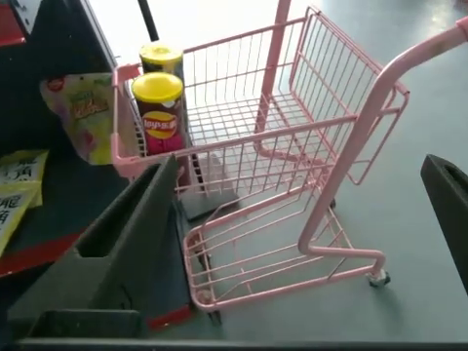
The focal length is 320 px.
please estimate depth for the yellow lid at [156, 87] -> Its depth is about 44 centimetres.
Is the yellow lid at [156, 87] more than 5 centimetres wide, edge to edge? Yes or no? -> Yes
